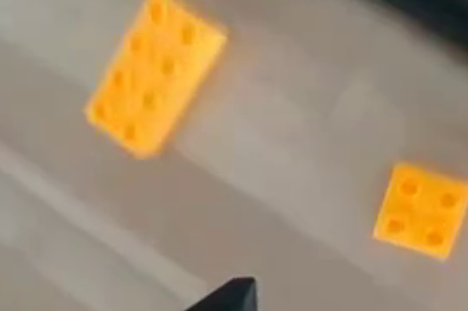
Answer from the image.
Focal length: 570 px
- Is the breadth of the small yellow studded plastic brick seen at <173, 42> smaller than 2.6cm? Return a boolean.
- False
